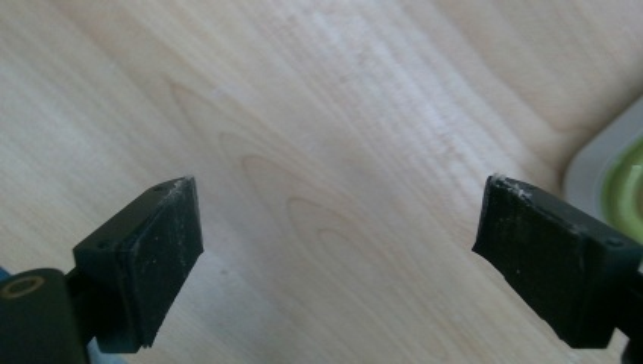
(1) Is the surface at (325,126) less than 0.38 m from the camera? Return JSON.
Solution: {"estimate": true}
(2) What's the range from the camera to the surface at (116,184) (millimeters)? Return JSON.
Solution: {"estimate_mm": 159}
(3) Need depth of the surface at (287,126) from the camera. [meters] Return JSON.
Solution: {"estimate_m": 0.155}
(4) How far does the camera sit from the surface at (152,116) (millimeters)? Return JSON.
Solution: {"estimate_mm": 153}
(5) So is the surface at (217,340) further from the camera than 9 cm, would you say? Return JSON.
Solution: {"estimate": true}
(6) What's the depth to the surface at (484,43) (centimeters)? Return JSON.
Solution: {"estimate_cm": 15.0}
